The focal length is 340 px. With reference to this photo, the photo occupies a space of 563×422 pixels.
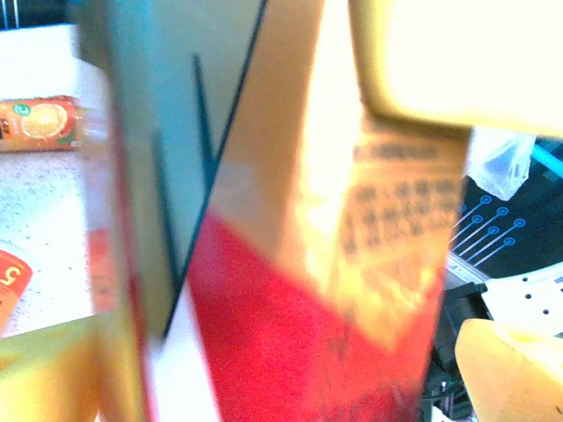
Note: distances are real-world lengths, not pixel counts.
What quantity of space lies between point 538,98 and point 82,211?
434 millimetres

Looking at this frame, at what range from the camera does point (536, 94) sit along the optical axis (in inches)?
1.64

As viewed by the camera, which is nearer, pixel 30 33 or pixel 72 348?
pixel 72 348

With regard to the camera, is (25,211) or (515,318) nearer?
(515,318)

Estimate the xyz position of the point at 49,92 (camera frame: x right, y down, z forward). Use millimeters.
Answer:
(-335, -170, 489)

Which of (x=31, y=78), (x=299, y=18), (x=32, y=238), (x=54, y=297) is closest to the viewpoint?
(x=299, y=18)

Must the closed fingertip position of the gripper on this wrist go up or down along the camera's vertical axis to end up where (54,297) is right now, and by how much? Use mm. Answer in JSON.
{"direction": "down", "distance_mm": 48}

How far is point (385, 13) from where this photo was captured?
4.1 centimetres

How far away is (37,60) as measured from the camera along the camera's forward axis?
0.52m

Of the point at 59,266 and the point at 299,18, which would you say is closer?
the point at 299,18

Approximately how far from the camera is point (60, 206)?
0.38 meters

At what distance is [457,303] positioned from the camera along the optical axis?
0.39 metres

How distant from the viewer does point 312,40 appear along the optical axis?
41mm

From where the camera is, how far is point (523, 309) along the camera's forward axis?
0.33m

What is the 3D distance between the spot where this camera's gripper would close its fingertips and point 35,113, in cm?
42.0

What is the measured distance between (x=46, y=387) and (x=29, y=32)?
691mm

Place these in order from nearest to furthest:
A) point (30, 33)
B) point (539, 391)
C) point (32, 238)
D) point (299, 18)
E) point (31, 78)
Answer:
point (299, 18) < point (539, 391) < point (32, 238) < point (31, 78) < point (30, 33)

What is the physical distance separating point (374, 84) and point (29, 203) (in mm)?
431

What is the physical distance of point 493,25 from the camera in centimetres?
3.9

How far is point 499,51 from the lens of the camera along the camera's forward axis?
0.132 ft

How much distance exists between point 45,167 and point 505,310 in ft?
1.75

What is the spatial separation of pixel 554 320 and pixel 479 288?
72 mm

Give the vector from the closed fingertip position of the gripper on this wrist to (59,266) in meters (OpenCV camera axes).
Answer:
(-0.223, 0.022, 0.245)

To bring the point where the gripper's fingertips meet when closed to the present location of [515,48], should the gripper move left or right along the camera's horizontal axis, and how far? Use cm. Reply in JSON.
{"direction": "right", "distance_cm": 2.6}

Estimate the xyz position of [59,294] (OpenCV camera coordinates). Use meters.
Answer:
(-0.211, 0.080, 0.322)

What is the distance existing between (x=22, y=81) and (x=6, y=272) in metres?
0.35

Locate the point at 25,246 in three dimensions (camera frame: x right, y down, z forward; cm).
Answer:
(-25.4, 3.6, 33.7)
